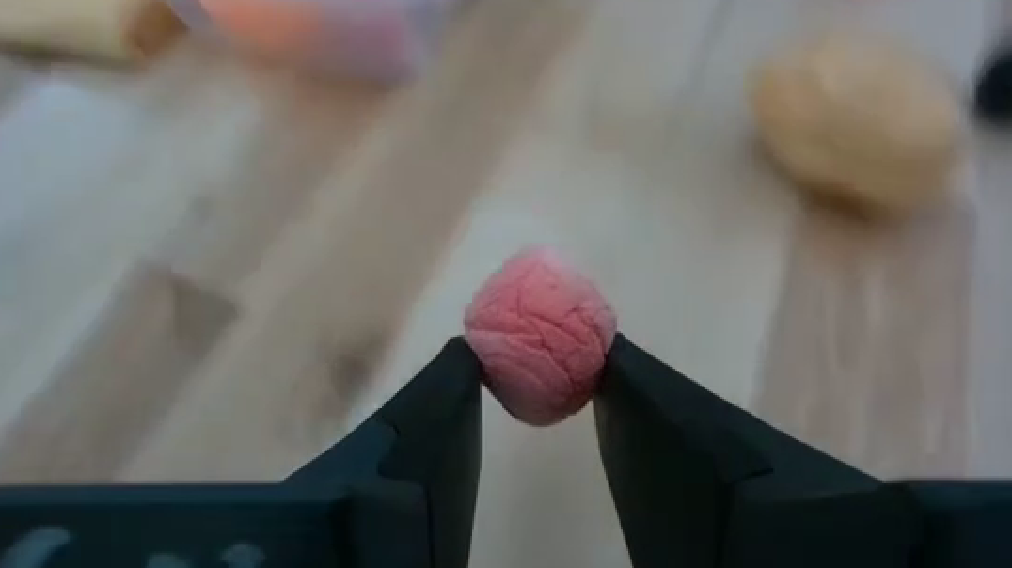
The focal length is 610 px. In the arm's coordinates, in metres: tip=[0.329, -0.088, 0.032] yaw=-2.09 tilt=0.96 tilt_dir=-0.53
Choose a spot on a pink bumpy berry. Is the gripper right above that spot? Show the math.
Pink bumpy berry: pixel (540, 335)
Where the gripper would land: (534, 363)
Error right in the picture ~ -0.001 m
Error up in the picture ~ -0.003 m
Picture right, in the arm's axes = (cos(yaw), sin(yaw)) = (cos(-2.09), sin(-2.09)) = (-0.496, -0.868)
Picture up, in the arm's axes = (-sin(yaw), cos(yaw)) = (0.868, -0.496)
Move = error right * picture right + error up * picture up = -0.001 * (-0.496, -0.868) + (-0.003) * (0.868, -0.496) = (-0.002, 0.002) m
New position = tip + move = (0.329, -0.088) + (-0.002, 0.002) = (0.327, -0.086) m
Distance to move = sqrt((-0.002)**2 + 0.002**2) = 0.003 m
Lined up (within 0.02 m)? 0.003 < 0.02, so yes
